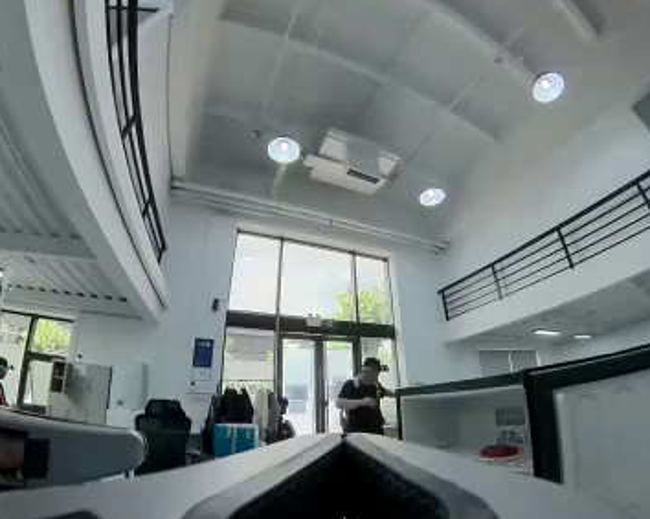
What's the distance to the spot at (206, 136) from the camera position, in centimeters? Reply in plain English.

In this image, the depth of the spot at (206, 136) is roughly 459.2cm.

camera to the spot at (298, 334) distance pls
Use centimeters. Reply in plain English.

In camera coordinates, the spot at (298, 334) has a depth of 451.4cm.

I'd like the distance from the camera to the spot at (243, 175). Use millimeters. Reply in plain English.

The distance from the camera to the spot at (243, 175) is 5005mm.

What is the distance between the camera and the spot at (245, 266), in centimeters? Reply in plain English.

Relative to the camera, the spot at (245, 266) sits at a depth of 464.5cm.

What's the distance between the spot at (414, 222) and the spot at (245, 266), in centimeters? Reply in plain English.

The spot at (414, 222) and the spot at (245, 266) are 360.9cm apart.

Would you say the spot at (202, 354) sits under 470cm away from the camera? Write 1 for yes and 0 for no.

1

